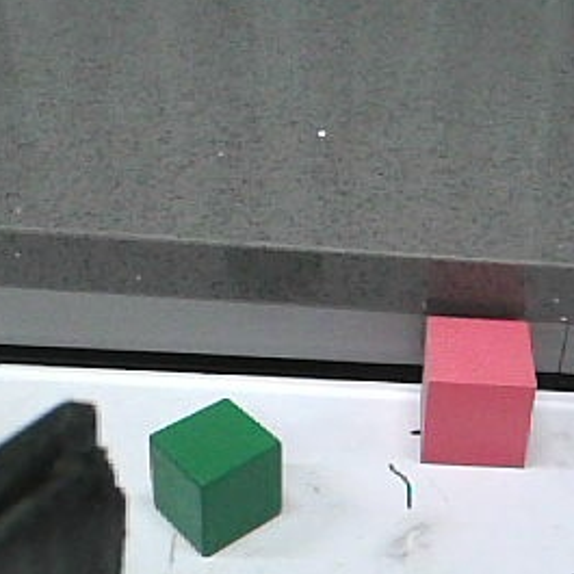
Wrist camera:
Is the pink cube at [477, 360] more than 3 cm in width?
yes
How far away does the pink cube at [477, 360] sit from the point where this was shot in cm?
58.5 cm from the camera.
